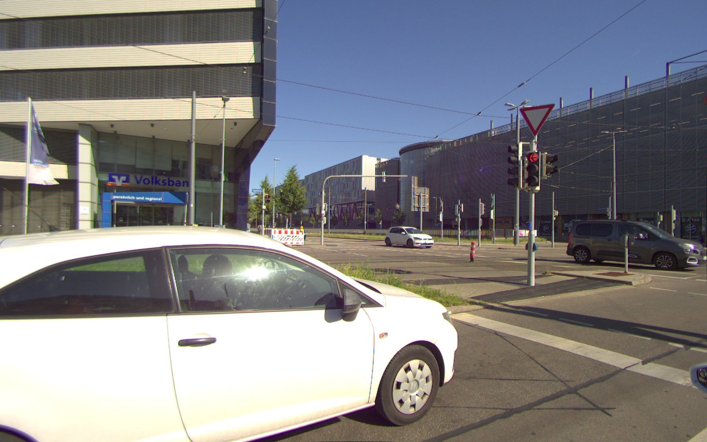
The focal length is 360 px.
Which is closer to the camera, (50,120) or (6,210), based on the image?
(50,120)

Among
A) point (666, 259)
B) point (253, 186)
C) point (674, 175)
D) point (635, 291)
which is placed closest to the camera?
point (635, 291)

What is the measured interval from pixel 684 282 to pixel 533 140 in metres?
5.49

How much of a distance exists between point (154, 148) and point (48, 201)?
28.9 feet

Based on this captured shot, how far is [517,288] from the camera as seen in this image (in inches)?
322

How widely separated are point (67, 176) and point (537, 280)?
34062mm

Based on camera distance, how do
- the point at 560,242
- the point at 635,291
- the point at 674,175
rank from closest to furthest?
the point at 635,291
the point at 560,242
the point at 674,175

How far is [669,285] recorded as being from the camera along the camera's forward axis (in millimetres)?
9048

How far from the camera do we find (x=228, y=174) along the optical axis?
123 ft

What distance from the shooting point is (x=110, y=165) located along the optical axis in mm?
29104

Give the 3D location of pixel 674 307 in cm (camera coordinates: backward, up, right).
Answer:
(-665, -148, 584)

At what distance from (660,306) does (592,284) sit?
218 centimetres

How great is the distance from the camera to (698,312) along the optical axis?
626 cm

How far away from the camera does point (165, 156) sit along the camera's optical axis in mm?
31317

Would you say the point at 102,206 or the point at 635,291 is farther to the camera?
the point at 102,206

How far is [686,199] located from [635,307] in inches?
2359

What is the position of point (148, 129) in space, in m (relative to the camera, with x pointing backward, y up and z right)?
(-28.61, 7.15, -16.36)

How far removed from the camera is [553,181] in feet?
222

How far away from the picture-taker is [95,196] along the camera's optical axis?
1136 inches

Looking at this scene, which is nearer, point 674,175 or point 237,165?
point 237,165

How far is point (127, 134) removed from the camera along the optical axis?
30.1m

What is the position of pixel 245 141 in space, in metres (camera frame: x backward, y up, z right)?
(-32.21, 7.05, -9.86)

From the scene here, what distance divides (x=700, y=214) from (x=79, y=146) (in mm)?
71042
